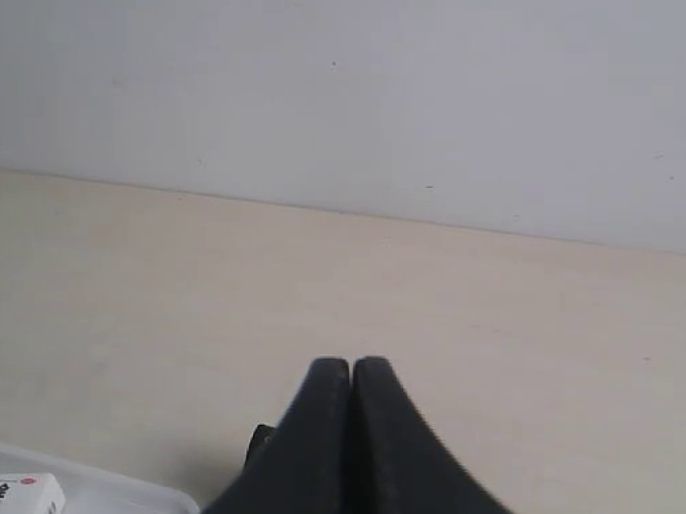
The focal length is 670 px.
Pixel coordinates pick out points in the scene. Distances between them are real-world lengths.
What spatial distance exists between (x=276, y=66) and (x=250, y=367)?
0.891 ft

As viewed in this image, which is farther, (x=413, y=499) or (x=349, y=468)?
(x=349, y=468)

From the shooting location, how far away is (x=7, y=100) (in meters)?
0.721

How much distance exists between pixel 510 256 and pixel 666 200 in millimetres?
142

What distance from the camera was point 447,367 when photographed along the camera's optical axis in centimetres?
52.6

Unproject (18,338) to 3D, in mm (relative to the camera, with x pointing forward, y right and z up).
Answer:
(569, -271, -68)

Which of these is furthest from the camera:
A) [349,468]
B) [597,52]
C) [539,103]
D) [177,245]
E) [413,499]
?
[177,245]

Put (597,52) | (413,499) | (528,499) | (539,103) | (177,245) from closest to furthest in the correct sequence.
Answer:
(413,499) < (528,499) < (597,52) < (539,103) < (177,245)

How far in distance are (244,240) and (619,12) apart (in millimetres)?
387

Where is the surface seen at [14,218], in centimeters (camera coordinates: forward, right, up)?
(70.8, -34.6, 4.1)

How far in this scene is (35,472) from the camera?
18.26 inches

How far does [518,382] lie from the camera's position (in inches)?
20.18

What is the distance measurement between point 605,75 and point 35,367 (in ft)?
1.682

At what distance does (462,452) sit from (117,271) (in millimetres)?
359

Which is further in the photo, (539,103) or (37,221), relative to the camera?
(37,221)

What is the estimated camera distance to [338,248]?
64.9 centimetres

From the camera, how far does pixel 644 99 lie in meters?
0.536

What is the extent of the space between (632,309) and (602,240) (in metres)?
0.090

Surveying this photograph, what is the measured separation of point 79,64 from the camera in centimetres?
66.4

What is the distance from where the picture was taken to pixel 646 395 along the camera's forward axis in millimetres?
499

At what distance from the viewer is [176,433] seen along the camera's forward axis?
489mm

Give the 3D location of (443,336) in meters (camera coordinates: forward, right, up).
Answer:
(0.552, 0.082, -0.065)
